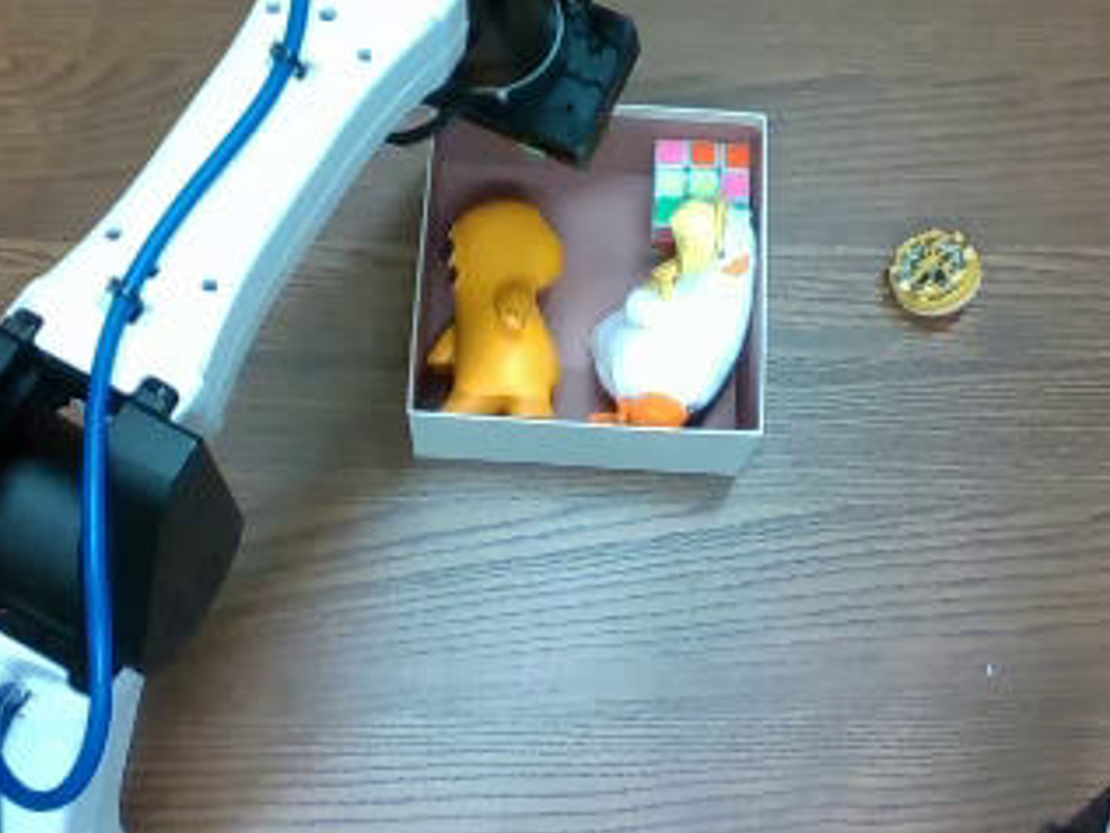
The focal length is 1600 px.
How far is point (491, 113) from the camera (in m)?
0.712
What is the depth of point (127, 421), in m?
0.457
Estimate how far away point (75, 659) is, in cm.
52.0
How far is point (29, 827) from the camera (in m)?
0.604
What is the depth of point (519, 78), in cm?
68.4
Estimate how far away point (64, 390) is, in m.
0.502
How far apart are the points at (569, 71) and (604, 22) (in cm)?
2.7
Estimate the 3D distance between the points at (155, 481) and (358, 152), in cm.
13.9
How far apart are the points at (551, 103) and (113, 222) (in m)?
0.268
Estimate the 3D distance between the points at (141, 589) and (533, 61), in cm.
29.8
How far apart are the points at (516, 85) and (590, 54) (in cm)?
4.0
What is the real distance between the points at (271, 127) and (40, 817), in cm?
28.5
